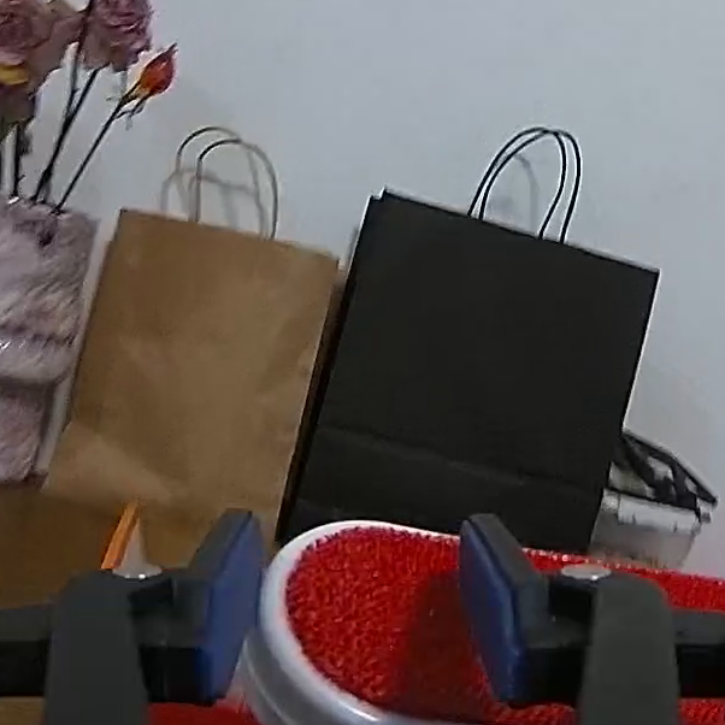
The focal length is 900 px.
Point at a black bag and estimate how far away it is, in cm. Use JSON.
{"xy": [475, 375], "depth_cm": 73.2}
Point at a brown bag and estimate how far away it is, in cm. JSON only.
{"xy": [206, 320], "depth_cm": 76.2}
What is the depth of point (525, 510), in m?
0.734
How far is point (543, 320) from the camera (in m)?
0.736
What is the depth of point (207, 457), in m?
0.744
